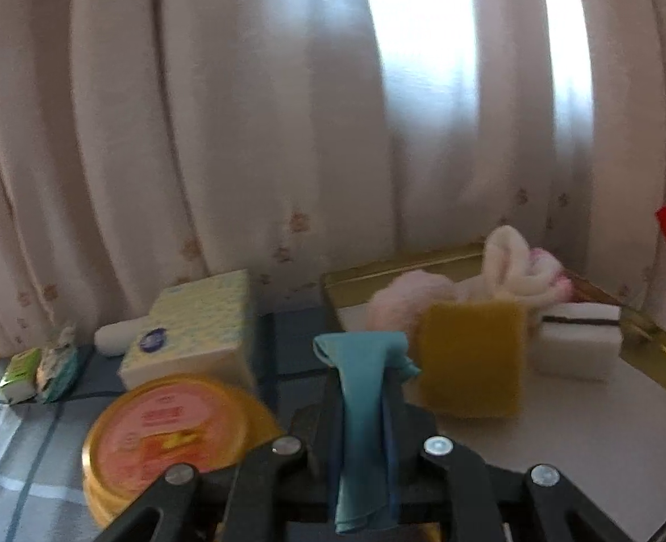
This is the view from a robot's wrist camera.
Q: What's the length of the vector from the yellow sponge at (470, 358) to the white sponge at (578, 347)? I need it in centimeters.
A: 6.9 cm
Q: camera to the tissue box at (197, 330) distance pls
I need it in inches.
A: 9.1 in
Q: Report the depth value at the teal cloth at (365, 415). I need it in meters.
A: 0.100 m
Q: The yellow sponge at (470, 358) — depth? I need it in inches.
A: 6.7 in
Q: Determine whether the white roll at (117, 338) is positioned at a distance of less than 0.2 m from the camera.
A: No
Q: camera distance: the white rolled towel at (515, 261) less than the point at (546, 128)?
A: Yes
